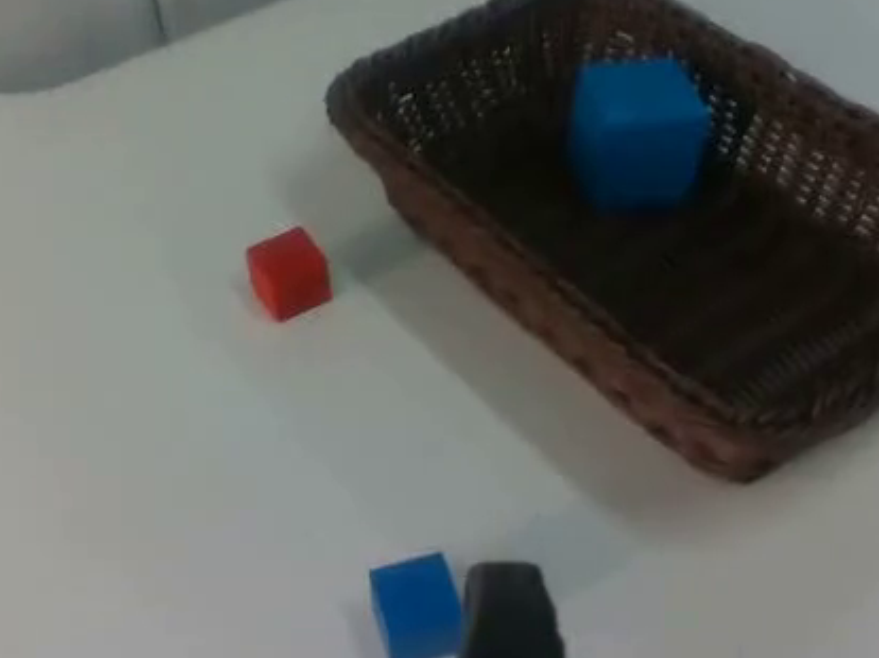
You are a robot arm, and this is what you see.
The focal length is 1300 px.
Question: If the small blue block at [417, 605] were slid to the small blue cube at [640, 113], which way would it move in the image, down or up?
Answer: up

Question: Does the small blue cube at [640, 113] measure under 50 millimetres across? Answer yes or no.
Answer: no

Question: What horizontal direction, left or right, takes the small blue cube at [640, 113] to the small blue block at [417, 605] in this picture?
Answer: left

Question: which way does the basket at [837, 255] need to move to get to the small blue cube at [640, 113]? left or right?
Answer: left

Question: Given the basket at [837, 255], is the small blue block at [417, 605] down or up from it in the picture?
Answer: down

